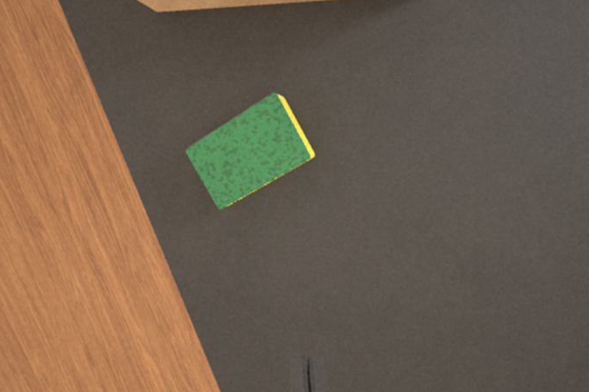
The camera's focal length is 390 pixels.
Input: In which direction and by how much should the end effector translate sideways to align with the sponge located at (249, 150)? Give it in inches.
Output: left by 1.3 in
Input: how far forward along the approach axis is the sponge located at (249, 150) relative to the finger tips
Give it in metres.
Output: 0.213 m
